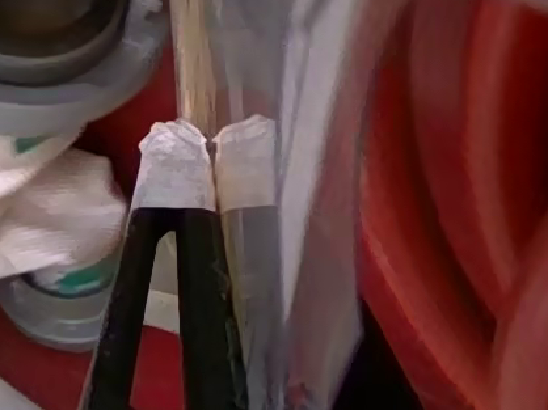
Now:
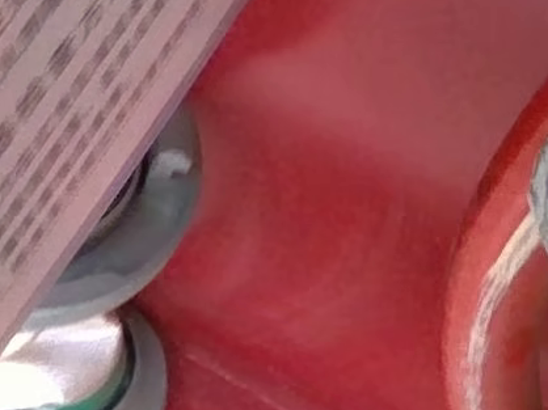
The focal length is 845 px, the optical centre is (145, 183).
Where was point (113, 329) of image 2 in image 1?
[119, 206]
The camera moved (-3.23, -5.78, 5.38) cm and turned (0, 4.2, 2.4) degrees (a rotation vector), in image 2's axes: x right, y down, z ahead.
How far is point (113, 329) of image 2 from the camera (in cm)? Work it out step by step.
In image 1: (119, 206)
Lens distortion: small
Corrected for the turn = (119, 206) rotated by (0, -4.2, -2.4) degrees = (58, 208)
Parallax in y = 208 − 329 = -121 px
Pixels from centre = 208 − 183 = 25 px
Depth = (focal length × move down − pixels from centre × move ahead) ÷ parallax = (845 × (-5.78) − 25 × 5.38) ÷ (-121) = (-4884.1 − 134.5) ÷ (-121) = -5018.6 ÷ (-121) = 41.5 cm
